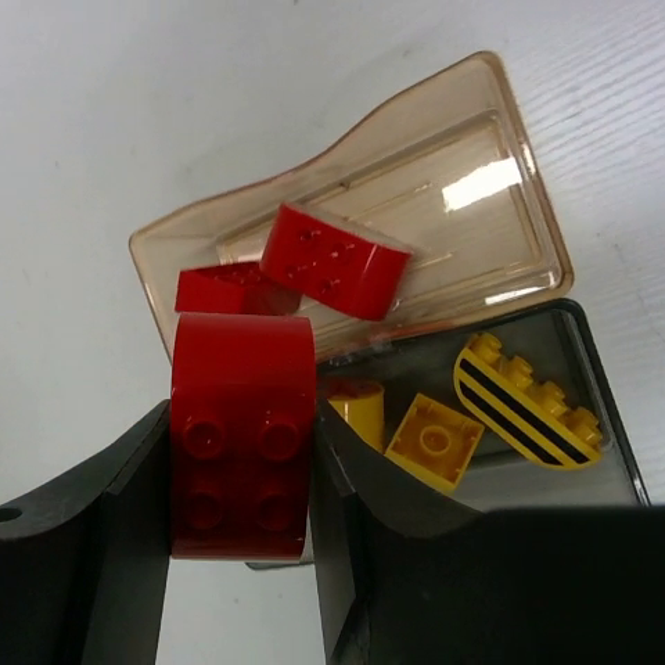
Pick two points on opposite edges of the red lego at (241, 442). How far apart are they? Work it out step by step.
Real size ~ 5.7 cm
Opposite edges: (238, 559), (245, 315)
Size in pixels = sqrt((245 - 238)**2 + (559 - 315)**2) = 244 px
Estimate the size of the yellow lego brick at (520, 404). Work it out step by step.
Real size ~ 6.2 cm
Opposite edges: (459, 356), (592, 461)
Size in pixels = sqrt((592 - 459)**2 + (461 - 356)**2) = 169 px
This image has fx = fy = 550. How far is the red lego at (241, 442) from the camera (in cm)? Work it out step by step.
Depth = focal length * real size / size in pixels = 550 * 5.7 / 244 = 12.8 cm
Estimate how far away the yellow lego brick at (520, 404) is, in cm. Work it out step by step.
Depth = focal length * real size / size in pixels = 550 * 6.2 / 169 = 20.2 cm
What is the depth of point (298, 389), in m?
0.12
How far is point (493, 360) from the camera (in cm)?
21.7
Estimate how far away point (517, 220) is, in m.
0.23
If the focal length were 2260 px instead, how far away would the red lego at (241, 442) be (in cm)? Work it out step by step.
Depth = focal length * real size / size in pixels = 2260 * 5.7 / 244 = 52.8 cm
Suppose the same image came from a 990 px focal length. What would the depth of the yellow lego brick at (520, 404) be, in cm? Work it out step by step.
Depth = focal length * real size / size in pixels = 990 * 6.2 / 169 = 36.3 cm
